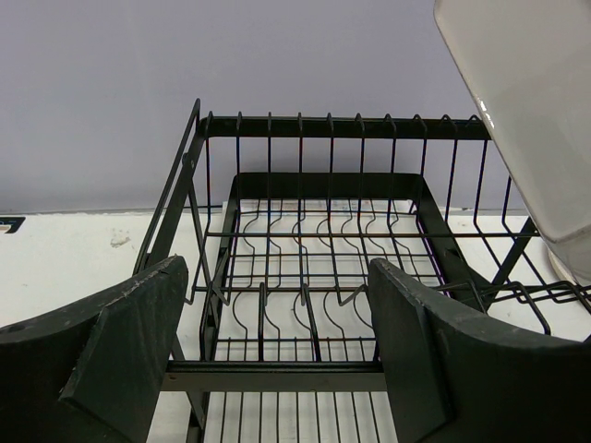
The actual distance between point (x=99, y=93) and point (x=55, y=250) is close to 0.219 m.
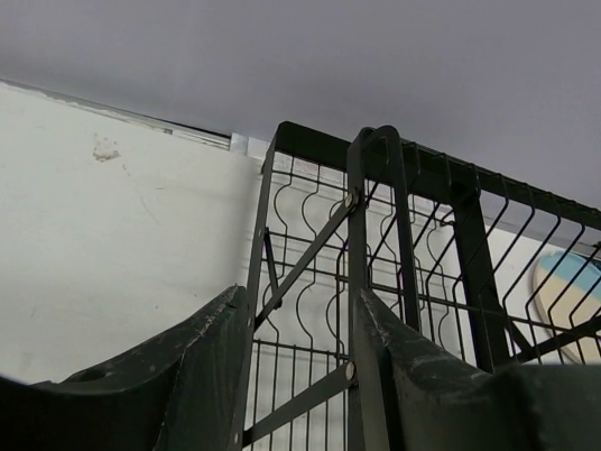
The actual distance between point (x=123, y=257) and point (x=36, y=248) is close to 0.075 m.
